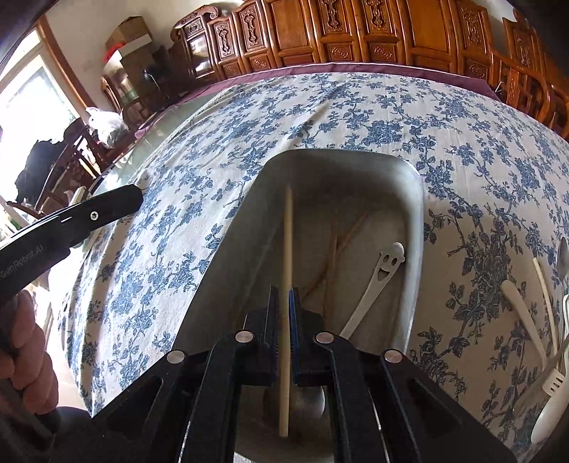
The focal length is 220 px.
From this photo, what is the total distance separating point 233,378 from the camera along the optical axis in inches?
2.32

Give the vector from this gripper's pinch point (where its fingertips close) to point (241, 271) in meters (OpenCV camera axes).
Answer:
(-0.033, -0.013, 0.033)

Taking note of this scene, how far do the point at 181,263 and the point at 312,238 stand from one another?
13.8 centimetres

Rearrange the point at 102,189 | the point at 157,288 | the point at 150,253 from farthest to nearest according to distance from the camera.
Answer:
the point at 102,189 → the point at 150,253 → the point at 157,288

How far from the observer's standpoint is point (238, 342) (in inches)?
2.98

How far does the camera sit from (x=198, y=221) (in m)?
0.24

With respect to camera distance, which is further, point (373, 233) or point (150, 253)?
point (150, 253)

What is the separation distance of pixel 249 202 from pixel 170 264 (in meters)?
0.13

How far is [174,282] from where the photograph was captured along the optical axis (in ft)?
0.67

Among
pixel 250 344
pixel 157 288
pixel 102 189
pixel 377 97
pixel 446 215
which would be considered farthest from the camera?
pixel 102 189

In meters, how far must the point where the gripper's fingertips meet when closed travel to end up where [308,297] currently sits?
0.04

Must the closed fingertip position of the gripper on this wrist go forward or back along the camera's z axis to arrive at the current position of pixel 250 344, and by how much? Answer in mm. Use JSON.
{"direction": "back", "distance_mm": 53}

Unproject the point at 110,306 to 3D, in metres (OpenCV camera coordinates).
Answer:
(-0.231, 0.088, 0.216)

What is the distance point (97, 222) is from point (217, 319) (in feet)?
0.34

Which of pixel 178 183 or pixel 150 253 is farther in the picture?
pixel 178 183

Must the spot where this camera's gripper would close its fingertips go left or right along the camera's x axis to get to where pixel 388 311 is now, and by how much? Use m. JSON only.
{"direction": "right", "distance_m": 0.073}

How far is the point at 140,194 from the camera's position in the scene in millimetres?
122

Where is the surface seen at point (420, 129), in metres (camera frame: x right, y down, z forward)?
(0.184, -0.150, 0.225)

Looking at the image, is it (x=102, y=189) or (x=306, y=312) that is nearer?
(x=306, y=312)

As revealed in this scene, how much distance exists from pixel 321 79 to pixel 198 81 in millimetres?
1348

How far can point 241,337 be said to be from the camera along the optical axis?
0.08m

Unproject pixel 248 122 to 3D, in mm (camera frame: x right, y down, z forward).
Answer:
(-62, -208, 345)

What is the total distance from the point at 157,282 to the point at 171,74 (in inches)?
71.12

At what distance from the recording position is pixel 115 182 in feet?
1.46

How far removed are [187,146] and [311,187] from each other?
12.29 inches

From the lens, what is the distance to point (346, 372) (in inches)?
2.37

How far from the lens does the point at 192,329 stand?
0.398 feet
